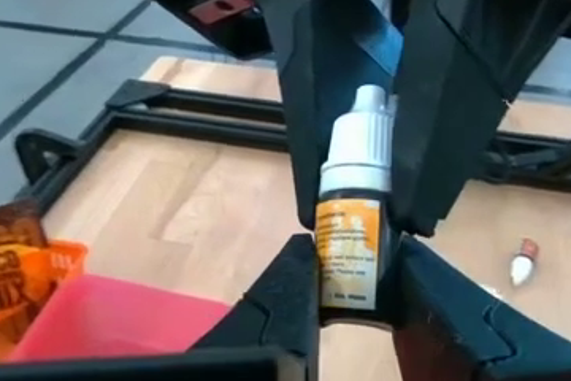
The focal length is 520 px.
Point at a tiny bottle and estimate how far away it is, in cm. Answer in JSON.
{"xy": [357, 237], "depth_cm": 9.5}
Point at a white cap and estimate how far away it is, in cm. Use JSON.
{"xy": [357, 165], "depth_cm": 9.9}
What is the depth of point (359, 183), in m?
0.10
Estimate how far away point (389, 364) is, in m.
0.39
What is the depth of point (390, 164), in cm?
9.9
